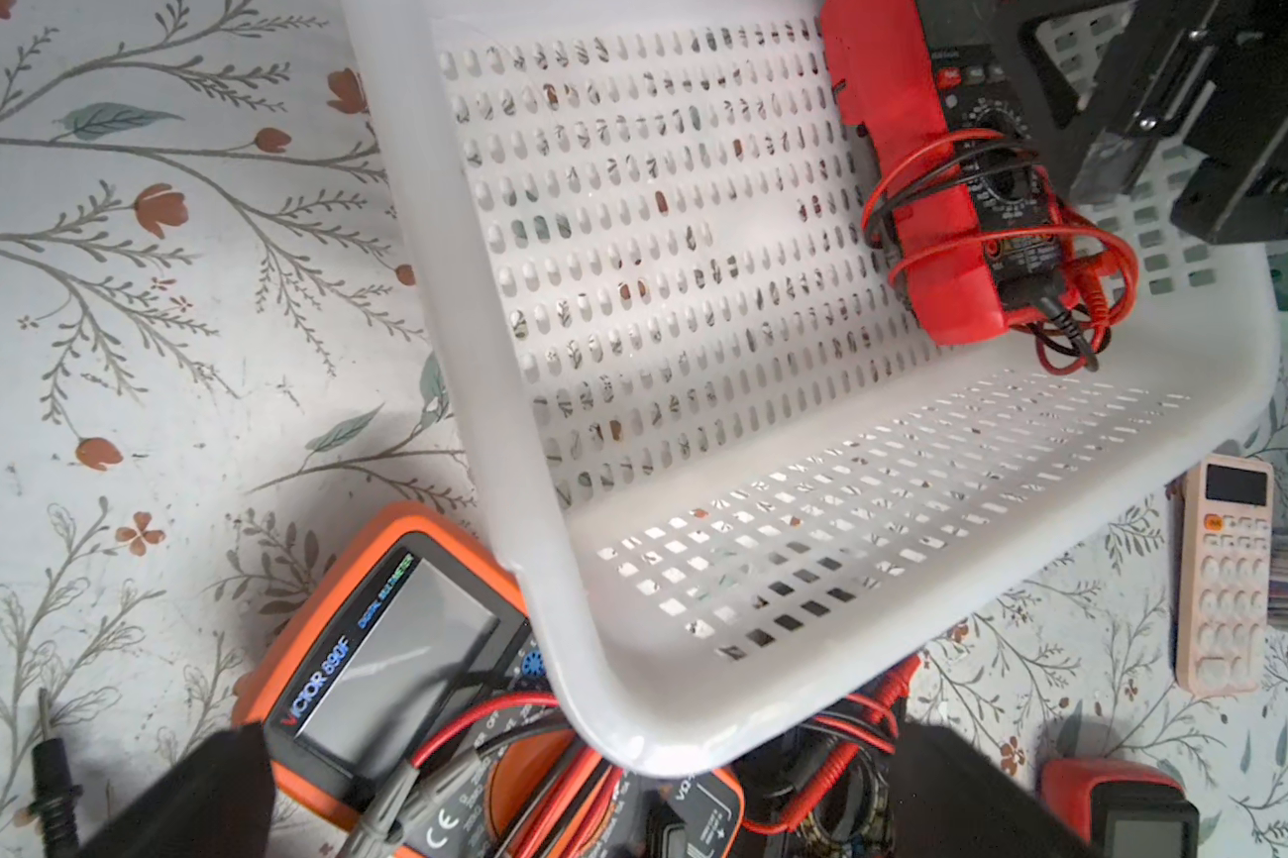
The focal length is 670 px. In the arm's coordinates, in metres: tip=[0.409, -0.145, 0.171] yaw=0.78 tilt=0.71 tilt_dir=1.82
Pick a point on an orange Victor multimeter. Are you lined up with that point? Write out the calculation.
Orange Victor multimeter: at (402, 666)
Going straight down, the gripper lands at: (419, 613)
Gap right in the picture: about -0.005 m
Gap up in the picture: about -0.013 m
Picture right, in the arm's axes = (cos(yaw), sin(yaw)) = (cos(0.78), sin(0.78)) = (0.711, 0.703)
Picture up, in the arm's axes = (-sin(yaw), cos(yaw)) = (-0.703, 0.711)
Move = gap right * picture right + gap up * picture up = -0.005 * (0.711, 0.703) + (-0.013) * (-0.703, 0.711) = (0.006, -0.013) m
Target = tip + move = (0.409, -0.145) + (0.006, -0.013) = (0.415, -0.158) m
Distance to move = sqrt(0.006^2 + (-0.013)^2) = 0.014 m
Lined up (within 0.02 m)? 0.014 < 0.02, so yes
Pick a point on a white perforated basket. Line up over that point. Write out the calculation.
White perforated basket: at (652, 705)
Going straight down, the gripper lands at: (419, 613)
Gap right in the picture: about 0.044 m
Gap up in the picture: about -0.012 m
Picture right, in the arm's axes = (cos(yaw), sin(yaw)) = (cos(0.78), sin(0.78)) = (0.711, 0.703)
Picture up, in the arm's axes = (-sin(yaw), cos(yaw)) = (-0.703, 0.711)
Move = gap right * picture right + gap up * picture up = 0.044 * (0.711, 0.703) + (-0.012) * (-0.703, 0.711) = (0.040, 0.022) m
Target = tip + move = (0.409, -0.145) + (0.040, 0.022) = (0.449, -0.123) m
Distance to move = sqrt(0.040^2 + 0.022^2) = 0.046 m
Lined up before moving (within 0.02 m)? 0.046 >= 0.02, so no
